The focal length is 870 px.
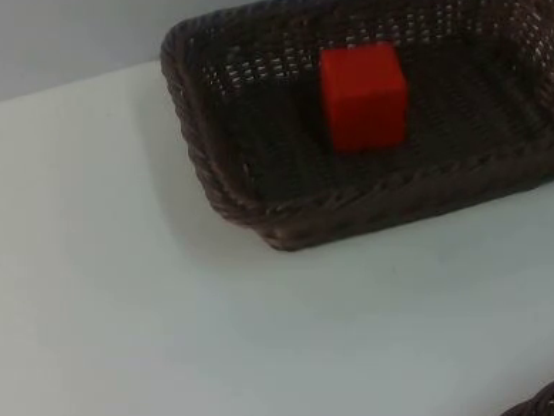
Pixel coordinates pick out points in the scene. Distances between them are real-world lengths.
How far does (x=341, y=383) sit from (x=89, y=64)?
0.324 m

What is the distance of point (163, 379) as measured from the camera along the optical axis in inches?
20.30

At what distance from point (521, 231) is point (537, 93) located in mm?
116

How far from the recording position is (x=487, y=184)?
554 millimetres

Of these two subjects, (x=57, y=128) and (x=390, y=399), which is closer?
(x=390, y=399)

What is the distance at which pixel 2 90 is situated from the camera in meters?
0.664

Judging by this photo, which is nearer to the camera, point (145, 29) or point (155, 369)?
point (155, 369)

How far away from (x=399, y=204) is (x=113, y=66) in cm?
27.0

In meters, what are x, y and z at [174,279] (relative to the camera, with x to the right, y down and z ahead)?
(-0.066, 0.046, 0.561)

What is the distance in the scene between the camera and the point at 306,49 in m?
0.637

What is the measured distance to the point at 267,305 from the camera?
54.5 cm

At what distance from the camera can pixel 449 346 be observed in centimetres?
52.0

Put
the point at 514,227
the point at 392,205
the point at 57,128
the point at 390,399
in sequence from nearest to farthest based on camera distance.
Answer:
the point at 390,399 < the point at 392,205 < the point at 514,227 < the point at 57,128

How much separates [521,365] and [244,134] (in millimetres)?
246

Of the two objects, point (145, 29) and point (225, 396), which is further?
point (145, 29)

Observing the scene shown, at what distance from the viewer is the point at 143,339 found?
0.534 metres

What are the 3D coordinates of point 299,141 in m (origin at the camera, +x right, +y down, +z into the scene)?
(0.016, -0.046, 0.611)

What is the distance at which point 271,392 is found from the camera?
0.507 meters

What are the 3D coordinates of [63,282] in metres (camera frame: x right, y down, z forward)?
(-0.136, 0.048, 0.564)

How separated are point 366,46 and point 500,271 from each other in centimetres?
17.5

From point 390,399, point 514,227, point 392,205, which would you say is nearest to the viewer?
point 390,399

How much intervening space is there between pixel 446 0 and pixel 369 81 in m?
0.122

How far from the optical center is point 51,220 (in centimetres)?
59.7
